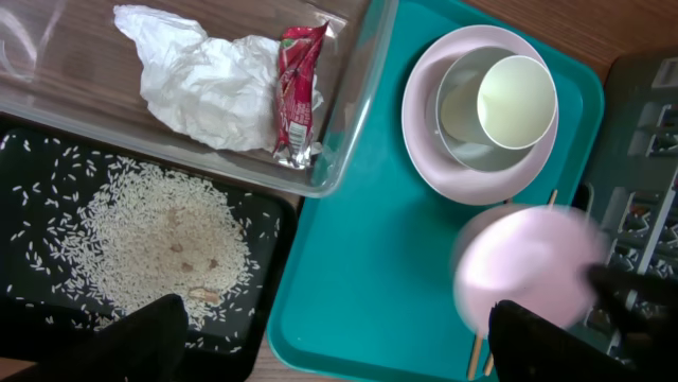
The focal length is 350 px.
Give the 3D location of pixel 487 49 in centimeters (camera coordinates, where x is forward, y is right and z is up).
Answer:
(32.3, 13.9, 13.3)

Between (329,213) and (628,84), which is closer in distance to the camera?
(329,213)

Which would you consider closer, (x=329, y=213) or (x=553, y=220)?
(x=553, y=220)

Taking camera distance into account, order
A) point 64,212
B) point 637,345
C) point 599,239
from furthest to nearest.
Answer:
1. point 599,239
2. point 64,212
3. point 637,345

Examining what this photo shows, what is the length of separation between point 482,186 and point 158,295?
1.165 feet

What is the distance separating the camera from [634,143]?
37.3 centimetres

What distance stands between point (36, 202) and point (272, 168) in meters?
0.211

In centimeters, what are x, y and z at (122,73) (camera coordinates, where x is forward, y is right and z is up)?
(30.7, -19.6, 10.5)

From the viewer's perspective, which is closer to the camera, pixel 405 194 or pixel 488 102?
pixel 488 102

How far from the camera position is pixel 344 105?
11.78 inches

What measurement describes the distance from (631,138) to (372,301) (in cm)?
33.9

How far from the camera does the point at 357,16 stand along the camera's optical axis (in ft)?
1.114

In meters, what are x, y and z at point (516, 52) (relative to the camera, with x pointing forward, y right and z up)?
(0.365, 0.188, 0.147)

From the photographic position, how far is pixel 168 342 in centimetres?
8.6

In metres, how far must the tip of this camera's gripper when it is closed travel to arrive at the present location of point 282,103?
0.212

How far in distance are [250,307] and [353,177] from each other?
16.9 centimetres

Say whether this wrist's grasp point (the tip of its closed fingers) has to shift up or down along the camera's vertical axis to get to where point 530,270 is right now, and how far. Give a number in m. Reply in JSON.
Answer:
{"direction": "down", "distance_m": 0.038}

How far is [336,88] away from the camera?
1.123 ft

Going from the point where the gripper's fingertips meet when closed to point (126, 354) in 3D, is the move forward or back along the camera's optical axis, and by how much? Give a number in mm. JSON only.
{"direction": "back", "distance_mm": 26}

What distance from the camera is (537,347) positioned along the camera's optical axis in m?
0.074

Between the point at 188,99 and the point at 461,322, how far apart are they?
1.237 ft

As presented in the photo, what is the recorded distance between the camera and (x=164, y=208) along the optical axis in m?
0.324

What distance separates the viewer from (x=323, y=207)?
359 mm

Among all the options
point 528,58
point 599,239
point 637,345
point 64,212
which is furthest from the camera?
point 599,239

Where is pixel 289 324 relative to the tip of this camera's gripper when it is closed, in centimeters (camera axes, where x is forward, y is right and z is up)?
(26.8, -5.3, -10.7)

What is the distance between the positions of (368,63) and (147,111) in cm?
20.5

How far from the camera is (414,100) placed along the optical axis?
1.176ft
